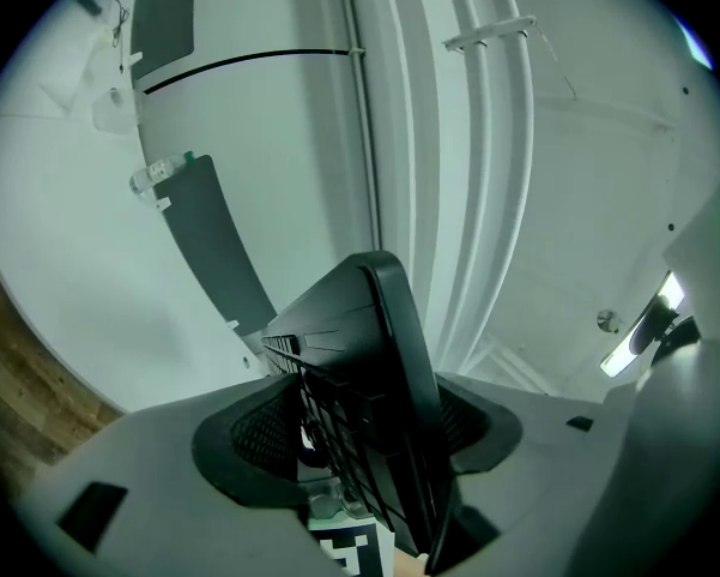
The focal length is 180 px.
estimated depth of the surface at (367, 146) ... 949 millimeters.
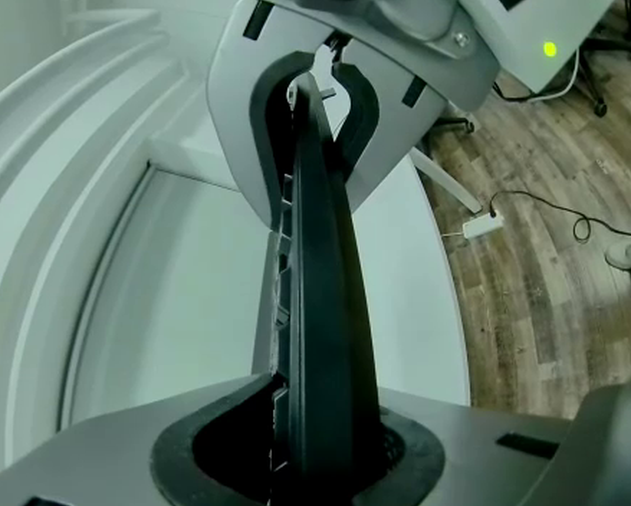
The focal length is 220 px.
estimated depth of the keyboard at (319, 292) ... 80 millimeters.
